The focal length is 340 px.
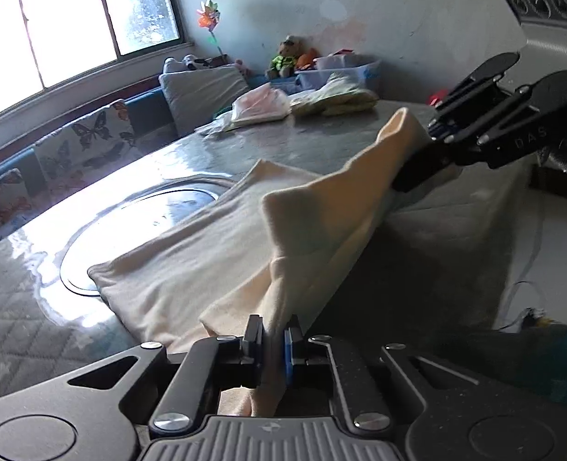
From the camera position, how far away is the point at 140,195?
1.710 feet

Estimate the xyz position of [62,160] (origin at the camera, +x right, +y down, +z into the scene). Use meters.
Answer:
(-1.206, -0.395, 1.565)

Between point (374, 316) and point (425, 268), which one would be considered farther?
point (425, 268)

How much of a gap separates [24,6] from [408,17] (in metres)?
2.792

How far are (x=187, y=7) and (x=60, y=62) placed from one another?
1.215 metres

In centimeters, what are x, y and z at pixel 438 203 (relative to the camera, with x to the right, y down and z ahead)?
(16.3, -2.9, 33.5)

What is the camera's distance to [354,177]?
0.578ft

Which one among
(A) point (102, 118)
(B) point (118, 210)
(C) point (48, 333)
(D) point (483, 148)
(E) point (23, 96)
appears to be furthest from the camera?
(E) point (23, 96)

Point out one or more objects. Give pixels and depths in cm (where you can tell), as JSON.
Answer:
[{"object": "window", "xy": [54, 27]}, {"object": "cloth", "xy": [215, 257], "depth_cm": 32.5}, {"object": "round inset", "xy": [151, 230]}]

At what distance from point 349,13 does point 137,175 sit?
67.51 inches

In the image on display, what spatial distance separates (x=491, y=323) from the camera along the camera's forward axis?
0.199 m

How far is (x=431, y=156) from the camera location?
0.623ft

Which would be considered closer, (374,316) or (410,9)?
(374,316)

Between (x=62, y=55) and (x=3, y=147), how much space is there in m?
0.992

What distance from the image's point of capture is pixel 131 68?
2412mm

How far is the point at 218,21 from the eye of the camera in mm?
2178

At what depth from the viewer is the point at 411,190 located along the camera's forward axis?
0.208 metres

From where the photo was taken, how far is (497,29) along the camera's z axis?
3.884 feet
